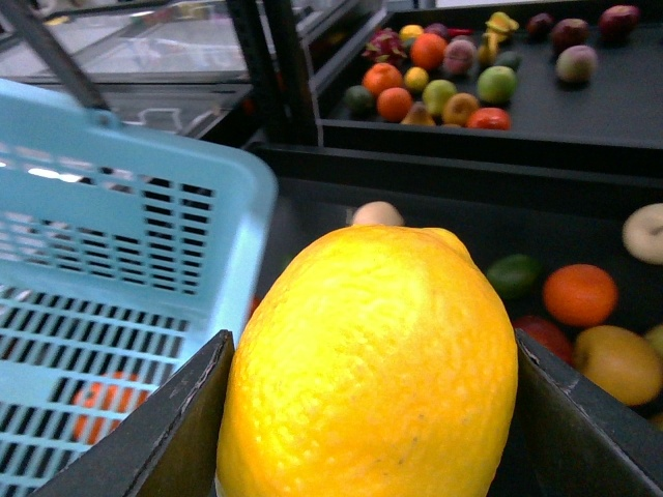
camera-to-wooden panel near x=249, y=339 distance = no wooden panel in view
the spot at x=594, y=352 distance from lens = 44.1 cm
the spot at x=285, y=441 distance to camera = 6.9 cm
